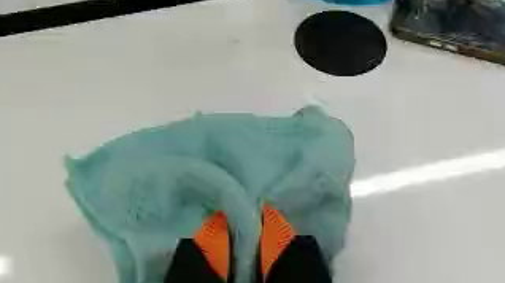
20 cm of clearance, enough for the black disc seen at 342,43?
yes
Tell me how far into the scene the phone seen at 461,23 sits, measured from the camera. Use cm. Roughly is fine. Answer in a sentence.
From the lens, the phone seen at 461,23 is about 37 cm away.
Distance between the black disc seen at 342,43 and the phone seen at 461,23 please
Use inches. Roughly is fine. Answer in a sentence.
The phone seen at 461,23 lies at a distance from the black disc seen at 342,43 of about 5 in.
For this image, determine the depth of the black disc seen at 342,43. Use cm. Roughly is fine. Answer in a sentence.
The black disc seen at 342,43 has a depth from the camera of 37 cm.
